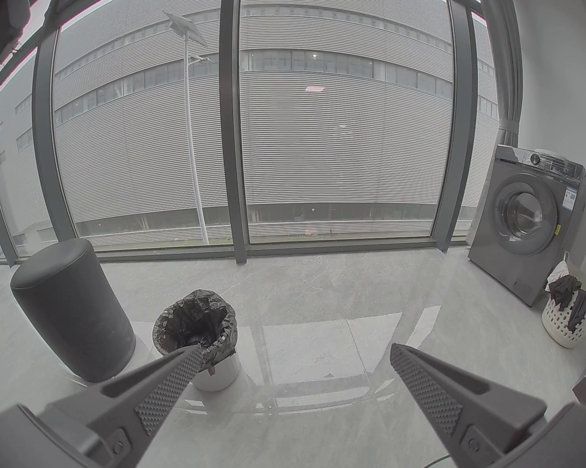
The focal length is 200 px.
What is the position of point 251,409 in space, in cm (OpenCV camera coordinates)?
(-12.5, 51.3, 45.7)

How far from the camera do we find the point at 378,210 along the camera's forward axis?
1.325 metres

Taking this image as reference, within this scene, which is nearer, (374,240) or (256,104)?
(256,104)

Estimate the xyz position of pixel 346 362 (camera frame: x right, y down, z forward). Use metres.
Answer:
(0.186, 0.443, 0.603)

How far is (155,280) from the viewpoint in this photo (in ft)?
3.373

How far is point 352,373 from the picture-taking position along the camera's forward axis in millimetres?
562

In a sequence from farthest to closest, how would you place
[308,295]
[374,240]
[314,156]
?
[374,240] → [314,156] → [308,295]

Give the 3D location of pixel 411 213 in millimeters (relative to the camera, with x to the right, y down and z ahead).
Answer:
(876, -161, 1361)

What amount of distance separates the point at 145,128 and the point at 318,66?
105.2cm

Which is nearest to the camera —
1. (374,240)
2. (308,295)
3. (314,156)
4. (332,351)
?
(332,351)

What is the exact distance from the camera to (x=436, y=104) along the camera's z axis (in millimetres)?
1048

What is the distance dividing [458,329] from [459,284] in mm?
402

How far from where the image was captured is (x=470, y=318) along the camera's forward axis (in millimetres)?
715

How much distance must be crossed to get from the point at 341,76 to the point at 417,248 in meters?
1.274

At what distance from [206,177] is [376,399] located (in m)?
1.321

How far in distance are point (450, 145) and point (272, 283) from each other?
1534 millimetres

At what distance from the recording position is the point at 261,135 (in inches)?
42.03

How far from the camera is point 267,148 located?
3.612 feet

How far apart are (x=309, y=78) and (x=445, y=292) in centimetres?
139.0

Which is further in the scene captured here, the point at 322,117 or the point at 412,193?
the point at 412,193

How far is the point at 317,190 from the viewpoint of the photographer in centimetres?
123.0

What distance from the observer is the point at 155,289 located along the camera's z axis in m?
0.956

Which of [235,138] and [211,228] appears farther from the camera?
[211,228]
